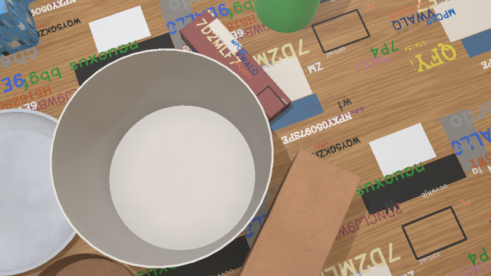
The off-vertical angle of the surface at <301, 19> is 2 degrees.
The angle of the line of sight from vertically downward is 13 degrees.
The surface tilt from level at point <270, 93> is 0 degrees.
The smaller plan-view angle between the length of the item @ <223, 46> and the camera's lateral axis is 50 degrees.
